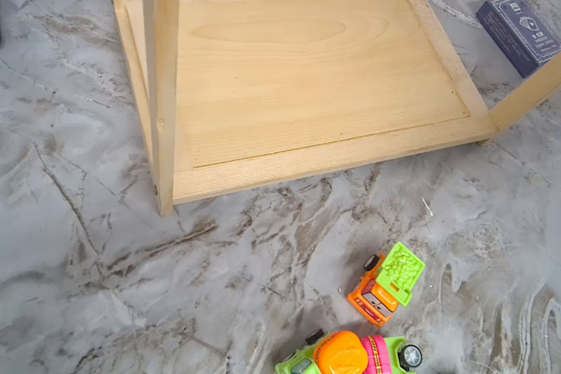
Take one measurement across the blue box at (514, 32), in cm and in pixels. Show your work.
Physical size ≈ 5.8 cm
Endpoints: (498, 45), (538, 14)
Size in pixels = √((538 − 498)² + (45 − 14)²) = 51 px
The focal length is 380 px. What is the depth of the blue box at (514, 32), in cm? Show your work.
Depth = focal length × physical size ÷ size in pixels = 380 × 5.8 ÷ 51 = 43.2 cm
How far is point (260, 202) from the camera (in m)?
0.290
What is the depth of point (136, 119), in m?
0.292
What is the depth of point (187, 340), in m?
0.243
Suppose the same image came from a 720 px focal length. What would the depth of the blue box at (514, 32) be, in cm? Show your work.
Depth = focal length × physical size ÷ size in pixels = 720 × 5.8 ÷ 51 = 81.9 cm
